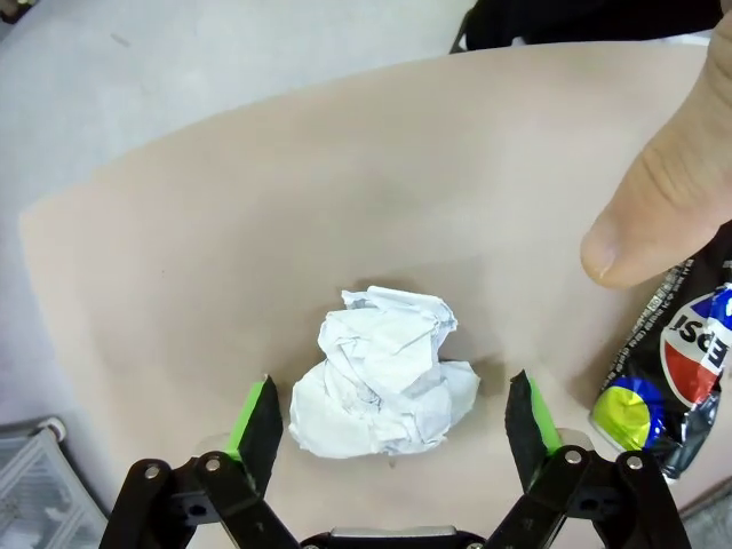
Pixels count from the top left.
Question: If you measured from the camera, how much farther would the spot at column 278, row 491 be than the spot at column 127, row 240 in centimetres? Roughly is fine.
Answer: 3 centimeters

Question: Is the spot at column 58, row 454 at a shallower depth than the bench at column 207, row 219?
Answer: no

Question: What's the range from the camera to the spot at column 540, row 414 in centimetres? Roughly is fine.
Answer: 11 centimeters

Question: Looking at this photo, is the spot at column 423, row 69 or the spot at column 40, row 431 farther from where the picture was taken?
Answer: the spot at column 40, row 431

